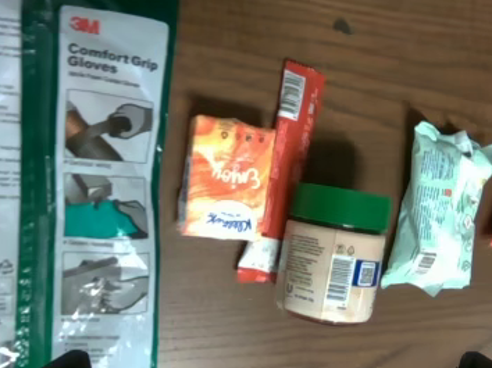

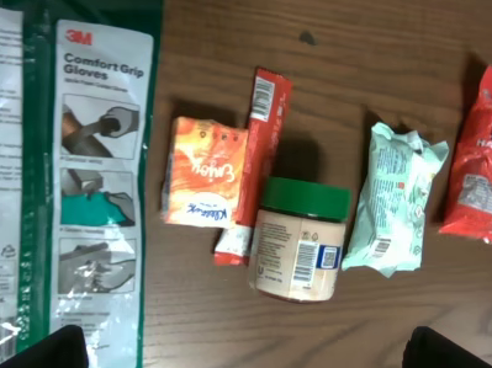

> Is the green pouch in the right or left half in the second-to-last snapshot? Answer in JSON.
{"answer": "left"}
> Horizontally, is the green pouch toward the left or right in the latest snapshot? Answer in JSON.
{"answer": "left"}
